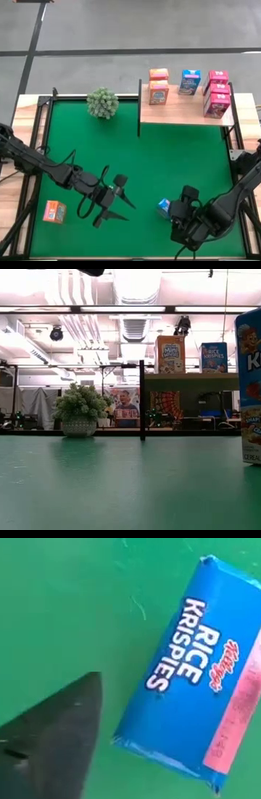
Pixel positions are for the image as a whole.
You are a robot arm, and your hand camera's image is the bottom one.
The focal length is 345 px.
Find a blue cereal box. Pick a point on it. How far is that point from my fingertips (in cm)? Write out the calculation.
Where the fingertips would meet: at (195, 691), depth: about 10.9 cm
Blue cereal box: at (207, 685), depth: about 10.8 cm
Forward = object depth - fingertip depth = 10.8 - 10.9 = -0.1 cm
Right of the fingertips: about 0.4 cm
Down from the fingertips: about -0.2 cm
Straight-line distance = sqrt(forward^2 + right^2 + down^2) = sqrt((-0.1)^2 + 0.4^2 + (-0.2)^2) = 0.5 cm
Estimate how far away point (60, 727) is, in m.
0.07
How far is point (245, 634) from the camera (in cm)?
11.3
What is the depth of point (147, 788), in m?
0.22
